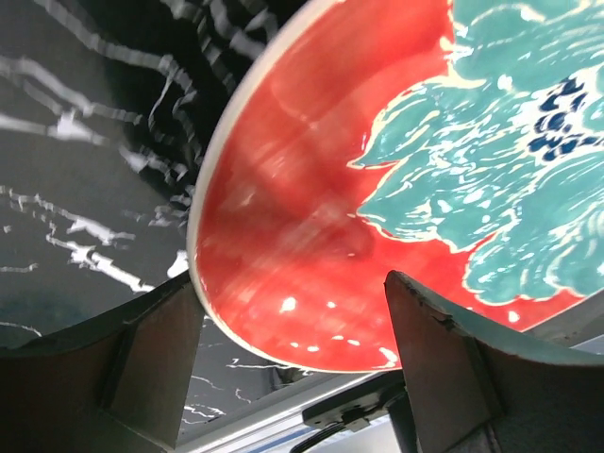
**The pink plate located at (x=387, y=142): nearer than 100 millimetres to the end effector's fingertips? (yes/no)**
Yes.

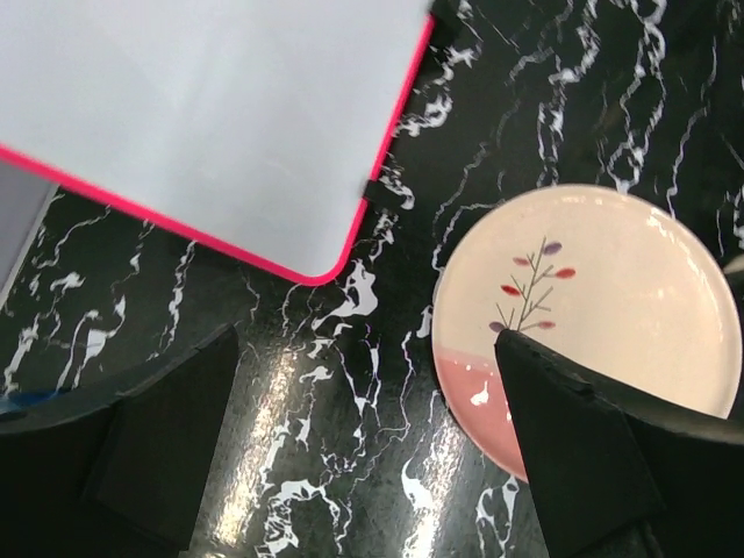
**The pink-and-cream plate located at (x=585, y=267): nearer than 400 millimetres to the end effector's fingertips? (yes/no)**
Yes.

